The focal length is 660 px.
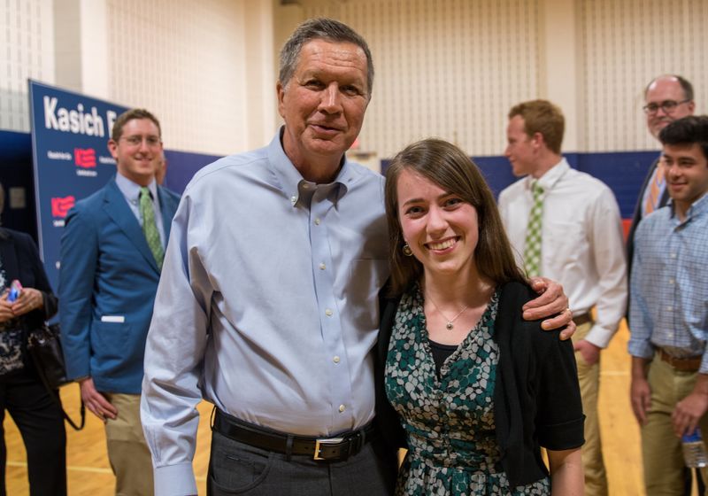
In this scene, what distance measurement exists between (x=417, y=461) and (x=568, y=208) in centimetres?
209

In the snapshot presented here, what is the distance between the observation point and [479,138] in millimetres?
12195

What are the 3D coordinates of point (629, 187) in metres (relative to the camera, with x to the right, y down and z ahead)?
(4.82, -1.06, 11.49)

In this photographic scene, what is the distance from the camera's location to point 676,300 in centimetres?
276

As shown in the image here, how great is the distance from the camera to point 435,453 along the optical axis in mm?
1722

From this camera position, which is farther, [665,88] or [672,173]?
[665,88]

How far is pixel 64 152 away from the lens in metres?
6.29

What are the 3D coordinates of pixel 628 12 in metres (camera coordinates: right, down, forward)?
(4.86, -4.15, 11.62)

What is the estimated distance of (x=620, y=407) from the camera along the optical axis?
5609 mm

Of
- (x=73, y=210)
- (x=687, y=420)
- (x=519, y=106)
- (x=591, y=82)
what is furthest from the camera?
(x=591, y=82)

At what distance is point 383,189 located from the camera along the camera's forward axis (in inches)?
79.4

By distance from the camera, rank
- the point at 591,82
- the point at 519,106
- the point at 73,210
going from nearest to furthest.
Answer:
1. the point at 73,210
2. the point at 519,106
3. the point at 591,82

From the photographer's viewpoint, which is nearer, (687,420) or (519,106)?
(687,420)

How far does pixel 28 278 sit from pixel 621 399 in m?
4.91

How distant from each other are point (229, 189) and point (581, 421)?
1110 millimetres

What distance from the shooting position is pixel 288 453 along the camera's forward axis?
1.73 metres

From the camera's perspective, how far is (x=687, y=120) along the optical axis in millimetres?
2768

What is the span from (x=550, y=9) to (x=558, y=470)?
1139 centimetres

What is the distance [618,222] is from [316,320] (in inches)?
87.1

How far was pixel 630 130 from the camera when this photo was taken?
38.4ft

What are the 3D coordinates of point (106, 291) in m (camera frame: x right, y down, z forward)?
(-1.17, 0.21, 3.12)

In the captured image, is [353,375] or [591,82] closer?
[353,375]

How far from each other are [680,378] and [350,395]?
174 cm
